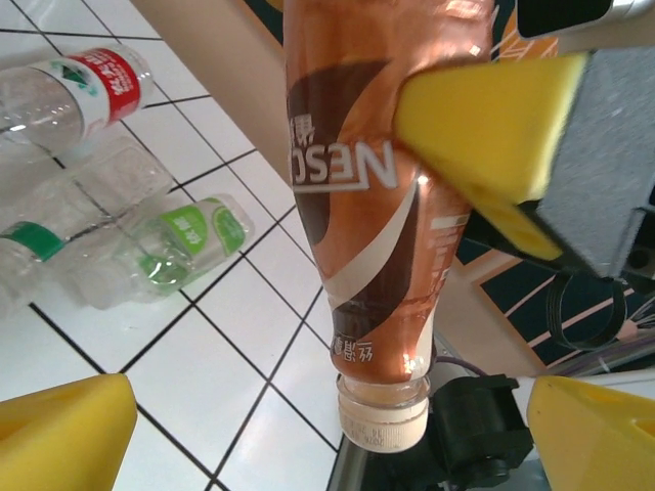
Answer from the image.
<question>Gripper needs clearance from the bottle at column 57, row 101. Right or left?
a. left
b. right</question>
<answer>b. right</answer>
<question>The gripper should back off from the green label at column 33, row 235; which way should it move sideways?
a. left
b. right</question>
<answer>b. right</answer>
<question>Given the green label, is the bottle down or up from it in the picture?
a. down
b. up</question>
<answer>b. up</answer>
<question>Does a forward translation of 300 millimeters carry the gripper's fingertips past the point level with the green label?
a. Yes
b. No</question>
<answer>a. Yes</answer>
